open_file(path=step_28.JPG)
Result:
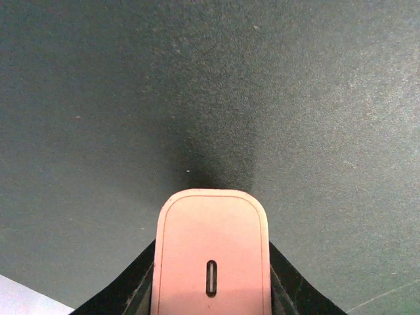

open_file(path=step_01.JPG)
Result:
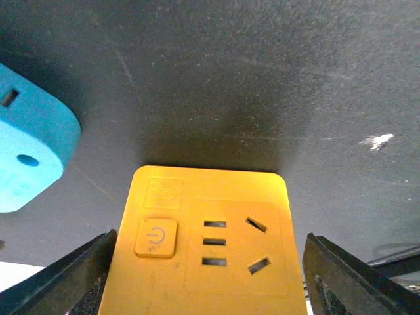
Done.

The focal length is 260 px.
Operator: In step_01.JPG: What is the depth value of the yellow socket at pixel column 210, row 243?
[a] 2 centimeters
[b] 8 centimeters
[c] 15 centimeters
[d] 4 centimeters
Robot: [b] 8 centimeters
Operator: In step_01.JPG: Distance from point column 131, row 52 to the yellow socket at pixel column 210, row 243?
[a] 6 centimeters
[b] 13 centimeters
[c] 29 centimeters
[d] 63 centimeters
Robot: [a] 6 centimeters
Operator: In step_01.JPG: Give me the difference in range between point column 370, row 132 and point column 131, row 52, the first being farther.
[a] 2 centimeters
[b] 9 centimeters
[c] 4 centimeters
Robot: [a] 2 centimeters
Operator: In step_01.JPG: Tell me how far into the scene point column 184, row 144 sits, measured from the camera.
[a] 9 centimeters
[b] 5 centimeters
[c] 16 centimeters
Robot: [a] 9 centimeters
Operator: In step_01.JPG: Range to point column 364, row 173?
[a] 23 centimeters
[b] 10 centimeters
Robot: [b] 10 centimeters
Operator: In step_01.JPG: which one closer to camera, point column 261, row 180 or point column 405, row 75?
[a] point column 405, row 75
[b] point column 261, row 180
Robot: [a] point column 405, row 75
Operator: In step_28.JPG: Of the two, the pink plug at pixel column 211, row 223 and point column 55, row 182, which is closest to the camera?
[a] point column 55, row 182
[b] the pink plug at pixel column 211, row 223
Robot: [b] the pink plug at pixel column 211, row 223
